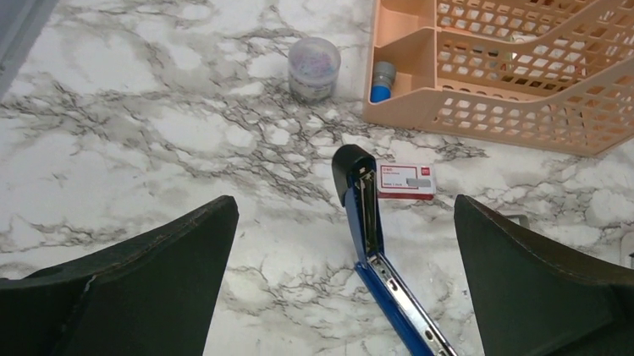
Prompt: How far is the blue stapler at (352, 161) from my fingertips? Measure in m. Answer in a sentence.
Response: The gap from the gripper tips to the blue stapler at (352, 161) is around 0.117 m.

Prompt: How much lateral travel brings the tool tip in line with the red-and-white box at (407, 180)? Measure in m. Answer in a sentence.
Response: The arm's lateral step to align the jaws with the red-and-white box at (407, 180) is 0.059 m to the right.

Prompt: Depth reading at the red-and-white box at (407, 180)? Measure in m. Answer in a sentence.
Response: In camera coordinates, the red-and-white box at (407, 180) has a depth of 0.410 m.

